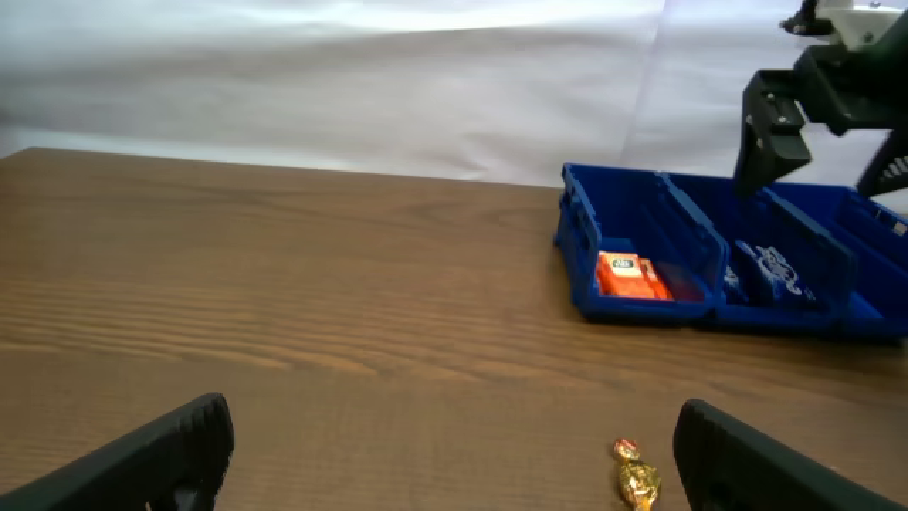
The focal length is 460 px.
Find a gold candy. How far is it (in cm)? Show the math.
Position in the image: (639, 476)
Opposite edges: (619, 477), (657, 471)
Size in the image = sqrt((657 - 619)^2 + (477 - 471)^2) = 38 px
Physical size ≈ 2.2 cm
Distance from the camera = focal length * physical size / size in the image = 460 * 2.2 / 38 = 26.6 cm
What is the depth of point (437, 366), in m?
0.333
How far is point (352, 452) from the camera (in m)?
0.270
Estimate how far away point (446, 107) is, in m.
0.567
